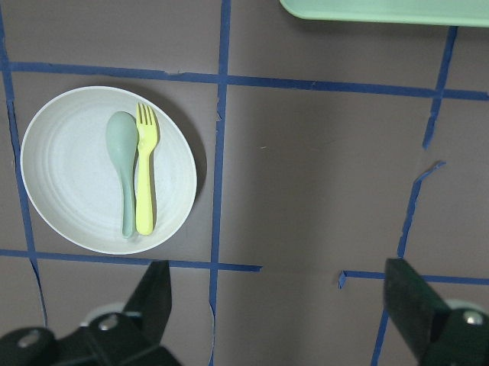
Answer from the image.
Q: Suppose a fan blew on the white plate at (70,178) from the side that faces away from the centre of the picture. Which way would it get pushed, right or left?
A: Right
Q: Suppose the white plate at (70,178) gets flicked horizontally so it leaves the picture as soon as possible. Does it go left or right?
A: Left
